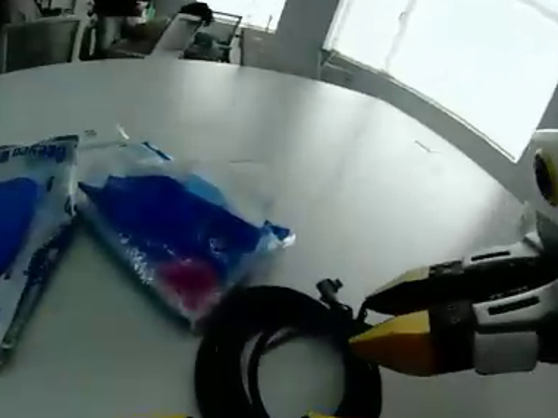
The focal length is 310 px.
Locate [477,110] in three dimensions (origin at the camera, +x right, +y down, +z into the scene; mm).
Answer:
(1458, -805, 1889)

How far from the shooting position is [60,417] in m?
0.095

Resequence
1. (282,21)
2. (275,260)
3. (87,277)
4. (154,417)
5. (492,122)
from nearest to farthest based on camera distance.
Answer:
(154,417)
(87,277)
(275,260)
(492,122)
(282,21)

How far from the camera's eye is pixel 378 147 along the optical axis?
53.5cm

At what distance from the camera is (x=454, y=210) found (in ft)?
1.430

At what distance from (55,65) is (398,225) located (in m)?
0.894

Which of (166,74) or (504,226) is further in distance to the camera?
(166,74)

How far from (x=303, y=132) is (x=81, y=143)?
309mm

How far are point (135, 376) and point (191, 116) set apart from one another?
1.174 feet

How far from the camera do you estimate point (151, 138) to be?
332 mm

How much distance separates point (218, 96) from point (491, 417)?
0.577 metres

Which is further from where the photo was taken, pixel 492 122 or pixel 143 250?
pixel 492 122

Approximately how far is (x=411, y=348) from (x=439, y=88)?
2552 millimetres

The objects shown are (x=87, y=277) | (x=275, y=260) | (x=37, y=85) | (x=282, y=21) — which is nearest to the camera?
(x=87, y=277)

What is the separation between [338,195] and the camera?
33.5 cm

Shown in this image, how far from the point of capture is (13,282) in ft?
0.438

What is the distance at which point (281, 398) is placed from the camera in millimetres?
142

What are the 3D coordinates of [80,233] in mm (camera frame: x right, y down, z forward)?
(-144, 12, 193)

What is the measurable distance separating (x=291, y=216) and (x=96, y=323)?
18.3 cm

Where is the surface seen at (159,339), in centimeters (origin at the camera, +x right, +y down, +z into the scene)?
(-6.5, 6.9, 14.9)

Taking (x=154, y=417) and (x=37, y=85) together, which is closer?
(x=154, y=417)

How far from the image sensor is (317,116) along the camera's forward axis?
0.570 m

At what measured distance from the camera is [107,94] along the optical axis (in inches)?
17.35
